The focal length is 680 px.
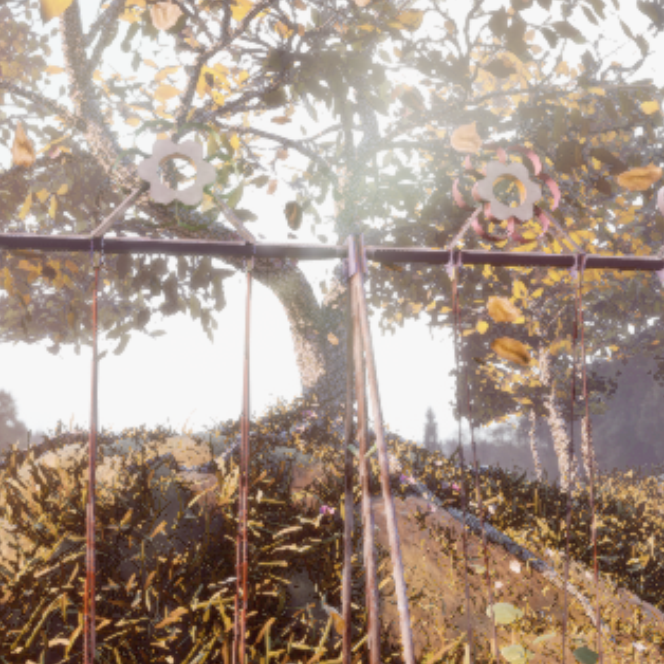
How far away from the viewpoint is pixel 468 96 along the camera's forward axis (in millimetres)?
22531

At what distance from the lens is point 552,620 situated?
1303 cm

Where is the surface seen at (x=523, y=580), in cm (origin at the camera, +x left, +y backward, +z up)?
(-355, -1345, -457)

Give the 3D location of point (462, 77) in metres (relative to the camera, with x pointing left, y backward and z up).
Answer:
(-4.31, -22.13, 8.62)

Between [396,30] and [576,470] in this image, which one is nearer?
[396,30]

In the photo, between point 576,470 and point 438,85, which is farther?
point 438,85

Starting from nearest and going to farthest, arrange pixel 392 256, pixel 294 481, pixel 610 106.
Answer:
pixel 392 256 < pixel 294 481 < pixel 610 106

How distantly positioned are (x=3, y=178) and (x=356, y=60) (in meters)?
10.7

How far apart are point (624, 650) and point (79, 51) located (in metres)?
18.8

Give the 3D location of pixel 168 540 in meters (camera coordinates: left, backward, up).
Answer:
(2.75, -11.48, -3.37)

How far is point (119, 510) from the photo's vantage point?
1233 centimetres

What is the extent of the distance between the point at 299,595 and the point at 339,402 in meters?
9.21

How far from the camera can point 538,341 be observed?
4642 cm

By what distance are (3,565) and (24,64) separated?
3617cm

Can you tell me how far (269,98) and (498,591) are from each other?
15571 millimetres

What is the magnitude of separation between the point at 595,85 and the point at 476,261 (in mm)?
18170

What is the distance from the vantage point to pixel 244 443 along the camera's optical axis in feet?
19.7

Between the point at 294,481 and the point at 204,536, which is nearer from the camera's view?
the point at 204,536

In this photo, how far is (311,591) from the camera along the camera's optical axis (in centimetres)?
1276

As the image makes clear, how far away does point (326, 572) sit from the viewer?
41.6 feet

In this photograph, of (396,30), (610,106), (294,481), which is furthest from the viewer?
(610,106)

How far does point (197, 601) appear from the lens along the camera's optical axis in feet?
38.0

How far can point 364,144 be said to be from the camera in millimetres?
25419
